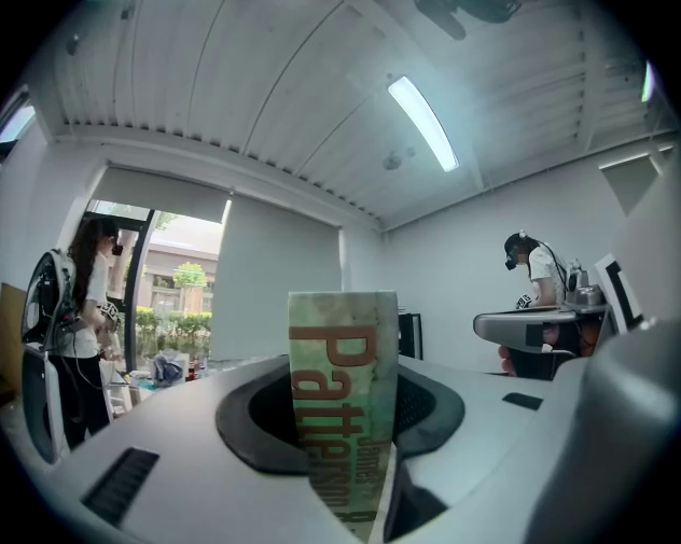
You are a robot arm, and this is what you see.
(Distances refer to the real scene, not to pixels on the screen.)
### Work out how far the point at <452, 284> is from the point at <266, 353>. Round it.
Somewhere around 271 cm.

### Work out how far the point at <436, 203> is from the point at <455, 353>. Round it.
Somewhere around 242 cm.

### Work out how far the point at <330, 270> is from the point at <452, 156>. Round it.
Somewhere around 210 cm.

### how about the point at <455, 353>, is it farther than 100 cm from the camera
Yes.

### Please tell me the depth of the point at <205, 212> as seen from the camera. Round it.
The depth is 145 cm.

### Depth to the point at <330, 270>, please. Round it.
245 cm or so.

